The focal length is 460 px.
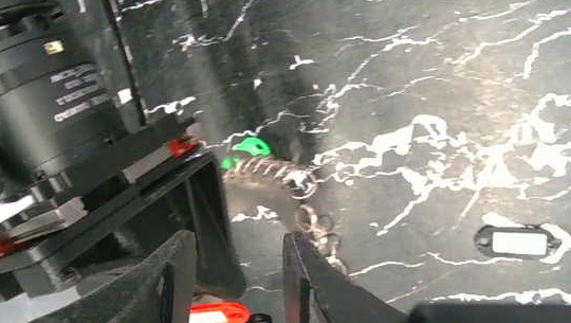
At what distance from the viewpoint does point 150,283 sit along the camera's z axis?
94mm

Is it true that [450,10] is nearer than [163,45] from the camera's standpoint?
Yes

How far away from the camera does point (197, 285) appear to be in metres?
0.210

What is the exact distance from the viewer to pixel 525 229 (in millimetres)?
307

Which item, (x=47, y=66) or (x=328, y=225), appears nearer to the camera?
(x=47, y=66)

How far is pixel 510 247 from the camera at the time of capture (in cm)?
31.0

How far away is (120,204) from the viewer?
16.6 cm

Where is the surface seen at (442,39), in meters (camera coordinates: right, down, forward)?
(0.100, -0.077, 0.302)

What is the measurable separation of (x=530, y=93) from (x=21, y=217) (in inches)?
11.34

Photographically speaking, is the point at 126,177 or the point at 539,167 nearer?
the point at 126,177

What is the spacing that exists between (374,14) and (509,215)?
160 millimetres

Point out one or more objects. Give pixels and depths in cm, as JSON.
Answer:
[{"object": "green key", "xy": [252, 146], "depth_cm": 34.6}]

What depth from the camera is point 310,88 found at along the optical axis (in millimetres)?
328

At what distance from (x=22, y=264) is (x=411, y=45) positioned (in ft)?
0.847

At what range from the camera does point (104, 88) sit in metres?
0.183

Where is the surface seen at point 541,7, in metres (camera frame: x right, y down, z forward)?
(0.153, -0.091, 0.285)

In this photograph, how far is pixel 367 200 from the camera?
1.089 ft

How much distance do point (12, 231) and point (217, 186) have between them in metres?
0.098
